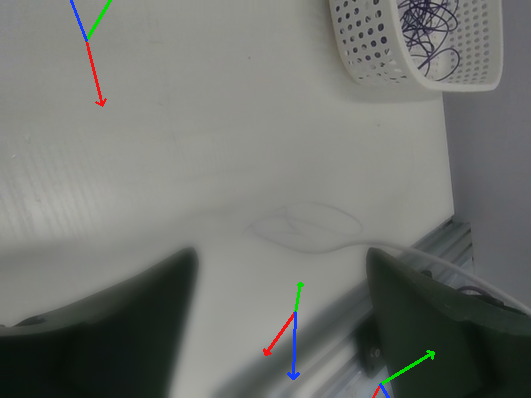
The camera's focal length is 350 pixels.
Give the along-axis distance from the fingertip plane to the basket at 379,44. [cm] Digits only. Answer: 26
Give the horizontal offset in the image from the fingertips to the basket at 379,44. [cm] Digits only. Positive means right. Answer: 9
